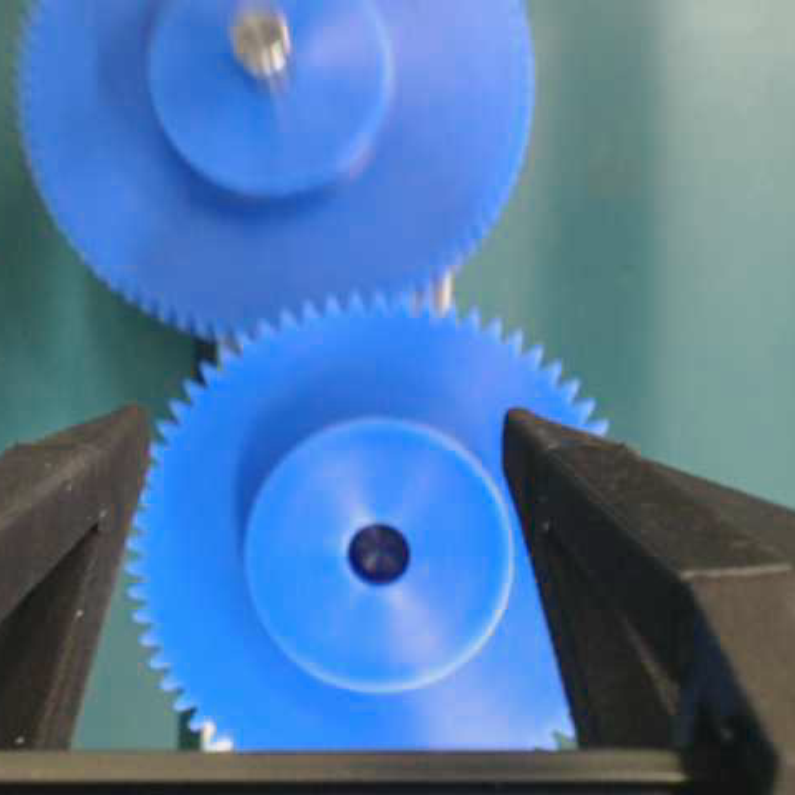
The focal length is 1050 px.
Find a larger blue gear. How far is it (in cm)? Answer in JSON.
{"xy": [231, 199], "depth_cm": 20.6}
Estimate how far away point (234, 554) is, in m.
0.20
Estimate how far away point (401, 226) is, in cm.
20.5
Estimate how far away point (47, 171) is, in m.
0.21
